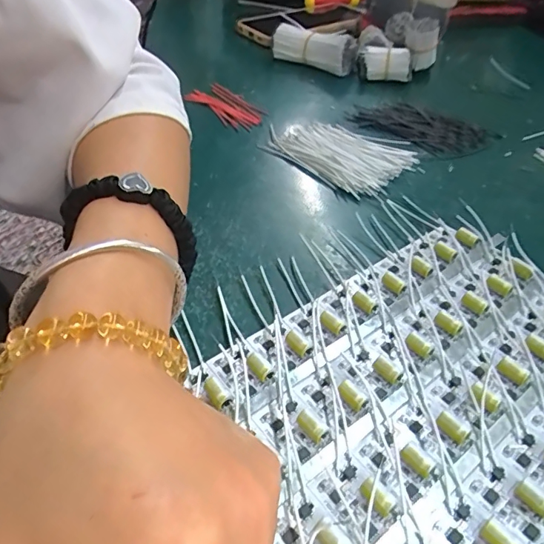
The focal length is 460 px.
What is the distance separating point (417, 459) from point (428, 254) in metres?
0.129

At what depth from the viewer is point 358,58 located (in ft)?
1.679

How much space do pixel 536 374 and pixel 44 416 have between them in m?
0.202

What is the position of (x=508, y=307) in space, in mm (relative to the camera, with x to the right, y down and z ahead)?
(126, 19, 245)

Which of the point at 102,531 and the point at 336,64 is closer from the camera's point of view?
the point at 102,531

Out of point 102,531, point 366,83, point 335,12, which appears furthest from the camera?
point 335,12

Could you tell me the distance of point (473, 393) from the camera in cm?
19.8

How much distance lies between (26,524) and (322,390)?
5.14 inches

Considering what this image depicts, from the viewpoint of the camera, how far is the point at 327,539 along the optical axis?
154mm

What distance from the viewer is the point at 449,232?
0.933 ft

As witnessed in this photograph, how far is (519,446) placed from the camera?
0.613 ft

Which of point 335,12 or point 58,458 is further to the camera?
point 335,12

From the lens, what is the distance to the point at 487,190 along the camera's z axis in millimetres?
338

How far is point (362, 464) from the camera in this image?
0.181 meters

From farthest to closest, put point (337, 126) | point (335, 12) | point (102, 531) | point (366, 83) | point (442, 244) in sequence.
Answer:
point (335, 12), point (366, 83), point (337, 126), point (442, 244), point (102, 531)

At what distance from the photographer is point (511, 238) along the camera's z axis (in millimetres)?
276

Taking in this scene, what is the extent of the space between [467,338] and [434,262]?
5.2cm

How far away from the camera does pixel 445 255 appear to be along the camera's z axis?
10.61 inches

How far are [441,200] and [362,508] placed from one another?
0.217 metres

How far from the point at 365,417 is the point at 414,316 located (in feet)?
0.218

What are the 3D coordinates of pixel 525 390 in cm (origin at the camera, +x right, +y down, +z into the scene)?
(11.2, 5.2, 20.4)

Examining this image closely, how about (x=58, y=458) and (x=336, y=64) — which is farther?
(x=336, y=64)

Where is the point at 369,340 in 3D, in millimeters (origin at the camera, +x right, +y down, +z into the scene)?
(48, 34, 226)
